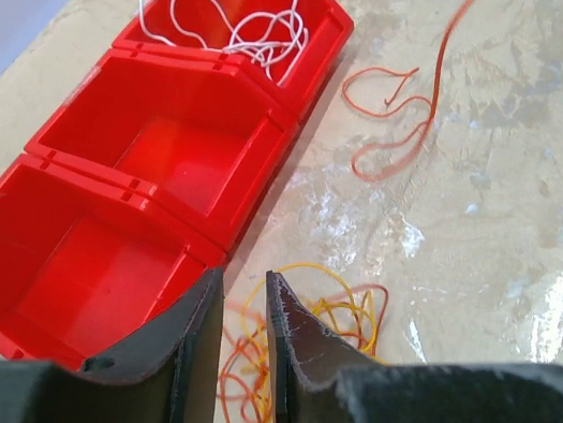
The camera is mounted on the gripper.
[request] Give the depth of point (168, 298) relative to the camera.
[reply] 26.9 centimetres
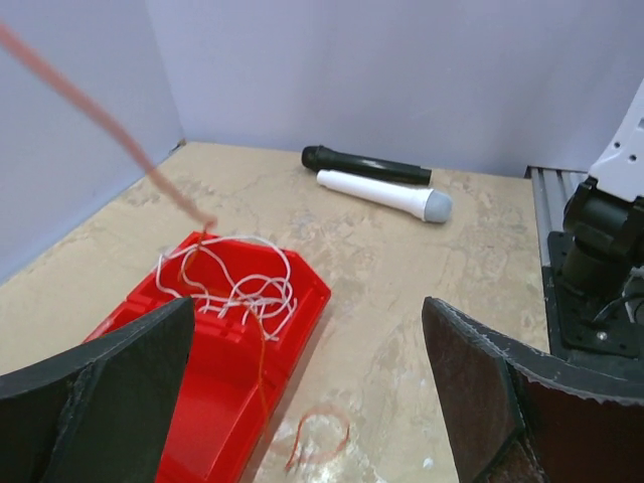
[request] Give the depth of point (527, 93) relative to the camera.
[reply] 62.9 centimetres
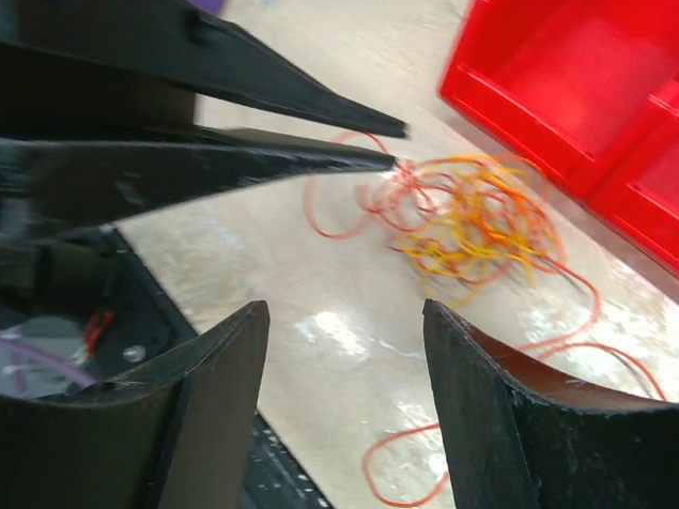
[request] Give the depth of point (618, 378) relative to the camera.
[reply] 24.4 centimetres
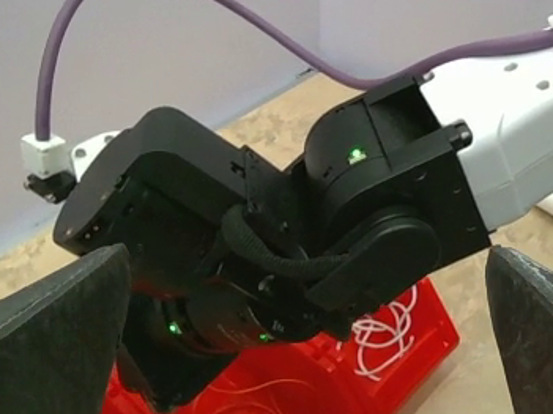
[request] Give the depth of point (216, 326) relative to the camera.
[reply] 28.6 centimetres
